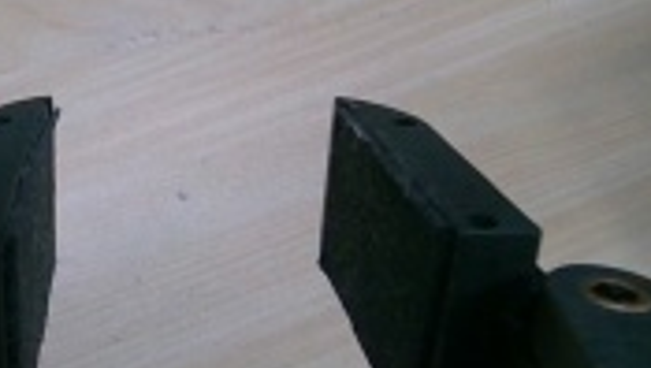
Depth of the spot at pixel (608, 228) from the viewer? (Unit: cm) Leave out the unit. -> 26.5
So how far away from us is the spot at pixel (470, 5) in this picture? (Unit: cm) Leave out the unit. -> 30.0
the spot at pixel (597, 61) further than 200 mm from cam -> yes
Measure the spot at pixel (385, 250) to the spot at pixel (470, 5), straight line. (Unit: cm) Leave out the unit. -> 21.7
